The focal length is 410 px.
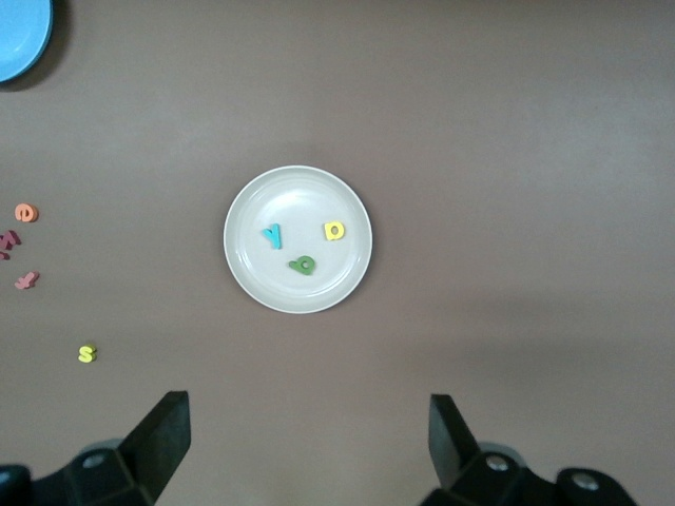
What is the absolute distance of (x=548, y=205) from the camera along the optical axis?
1.811 feet

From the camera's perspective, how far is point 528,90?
1.749 feet

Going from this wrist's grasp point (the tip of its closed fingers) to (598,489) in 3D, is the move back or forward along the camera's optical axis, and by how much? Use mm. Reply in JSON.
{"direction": "back", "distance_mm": 72}

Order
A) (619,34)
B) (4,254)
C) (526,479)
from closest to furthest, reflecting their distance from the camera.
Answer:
(526,479) → (619,34) → (4,254)

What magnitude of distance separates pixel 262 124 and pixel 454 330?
1.278ft

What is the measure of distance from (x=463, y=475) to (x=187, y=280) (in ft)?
1.780

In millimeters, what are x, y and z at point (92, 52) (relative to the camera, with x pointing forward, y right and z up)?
(544, -334, 273)

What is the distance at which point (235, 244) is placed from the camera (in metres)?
0.557

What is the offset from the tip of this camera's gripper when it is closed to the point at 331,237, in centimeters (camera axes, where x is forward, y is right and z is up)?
(39.4, -0.1, 8.3)

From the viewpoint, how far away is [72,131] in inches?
21.99

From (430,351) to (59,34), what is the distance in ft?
2.192

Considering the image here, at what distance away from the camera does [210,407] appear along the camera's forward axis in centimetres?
60.8

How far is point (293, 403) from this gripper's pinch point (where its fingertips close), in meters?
0.470

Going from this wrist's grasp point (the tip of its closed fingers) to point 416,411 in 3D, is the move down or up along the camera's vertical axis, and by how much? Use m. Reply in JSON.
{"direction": "down", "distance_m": 0.170}

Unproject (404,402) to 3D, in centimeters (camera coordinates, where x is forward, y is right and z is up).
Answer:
(59.4, 9.4, -21.5)

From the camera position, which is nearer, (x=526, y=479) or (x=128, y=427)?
(x=526, y=479)

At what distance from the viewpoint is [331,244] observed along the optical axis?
1.842 ft

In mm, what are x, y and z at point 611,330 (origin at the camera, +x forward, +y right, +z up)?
(571, 383, -107)

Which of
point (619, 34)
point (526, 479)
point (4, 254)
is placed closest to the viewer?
point (526, 479)

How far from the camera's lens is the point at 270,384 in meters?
0.599

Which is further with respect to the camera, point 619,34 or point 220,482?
point 220,482

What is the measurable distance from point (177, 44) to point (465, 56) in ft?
1.250

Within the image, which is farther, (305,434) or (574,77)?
(305,434)

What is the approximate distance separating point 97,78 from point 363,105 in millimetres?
362

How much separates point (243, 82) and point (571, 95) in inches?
17.10

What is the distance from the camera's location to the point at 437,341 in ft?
1.904

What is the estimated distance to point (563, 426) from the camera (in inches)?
23.25
